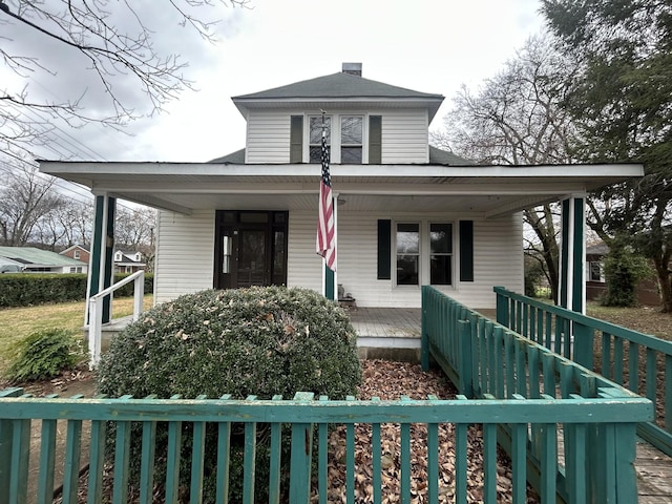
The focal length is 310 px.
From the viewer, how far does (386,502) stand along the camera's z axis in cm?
202

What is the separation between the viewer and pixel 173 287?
25.6 ft

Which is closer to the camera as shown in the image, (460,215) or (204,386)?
(204,386)

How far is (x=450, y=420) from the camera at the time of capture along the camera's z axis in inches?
47.4

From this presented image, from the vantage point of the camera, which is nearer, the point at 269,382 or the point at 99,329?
the point at 269,382

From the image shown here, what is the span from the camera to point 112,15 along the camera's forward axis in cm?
345

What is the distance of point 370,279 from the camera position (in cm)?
773

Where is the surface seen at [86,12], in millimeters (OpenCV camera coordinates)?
(-2585, -2487, 3215)

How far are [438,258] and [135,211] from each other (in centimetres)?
3456

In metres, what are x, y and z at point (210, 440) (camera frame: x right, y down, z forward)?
(-0.73, 1.09, 1.80)

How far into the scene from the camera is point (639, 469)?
2016mm

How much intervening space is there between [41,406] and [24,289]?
1535 cm

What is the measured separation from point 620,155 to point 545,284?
23888 mm

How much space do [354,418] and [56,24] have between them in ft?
15.4

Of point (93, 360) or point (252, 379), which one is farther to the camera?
point (93, 360)

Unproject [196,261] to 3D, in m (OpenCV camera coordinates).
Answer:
(-3.49, 0.25, 7.79)

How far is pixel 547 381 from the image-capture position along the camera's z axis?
1.67 meters

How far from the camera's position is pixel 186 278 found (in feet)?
25.5

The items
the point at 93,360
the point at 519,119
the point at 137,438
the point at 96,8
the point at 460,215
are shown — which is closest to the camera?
the point at 137,438

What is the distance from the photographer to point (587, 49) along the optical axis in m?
6.39

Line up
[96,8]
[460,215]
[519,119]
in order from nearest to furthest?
[96,8] < [460,215] < [519,119]

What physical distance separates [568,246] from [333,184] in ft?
12.8

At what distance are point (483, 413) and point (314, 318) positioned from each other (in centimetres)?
128
